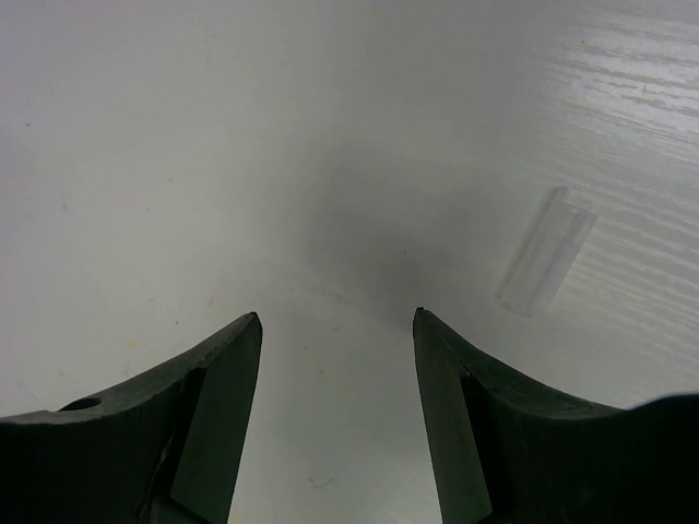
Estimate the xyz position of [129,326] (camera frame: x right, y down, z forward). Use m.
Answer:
(-0.124, 0.034, 0.239)

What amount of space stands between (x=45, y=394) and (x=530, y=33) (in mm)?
341

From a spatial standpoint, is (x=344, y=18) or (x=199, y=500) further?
(x=344, y=18)

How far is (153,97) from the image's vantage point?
19.8 cm

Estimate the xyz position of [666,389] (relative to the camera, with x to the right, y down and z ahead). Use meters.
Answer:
(0.107, 0.042, 0.145)

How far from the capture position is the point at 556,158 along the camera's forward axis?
142 millimetres

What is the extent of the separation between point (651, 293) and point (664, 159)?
0.140ft

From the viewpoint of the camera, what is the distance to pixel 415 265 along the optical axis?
16.9cm

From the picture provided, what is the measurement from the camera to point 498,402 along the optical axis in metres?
0.07

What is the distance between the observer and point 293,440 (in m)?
0.21

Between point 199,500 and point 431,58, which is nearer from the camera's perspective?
point 199,500

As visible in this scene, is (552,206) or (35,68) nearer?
(552,206)

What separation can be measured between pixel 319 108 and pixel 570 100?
0.294ft

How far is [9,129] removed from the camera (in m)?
0.24

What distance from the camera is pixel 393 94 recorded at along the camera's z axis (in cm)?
15.8

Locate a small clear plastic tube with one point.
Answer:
(546,251)

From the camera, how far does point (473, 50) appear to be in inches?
5.70

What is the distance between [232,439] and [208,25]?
0.16 m
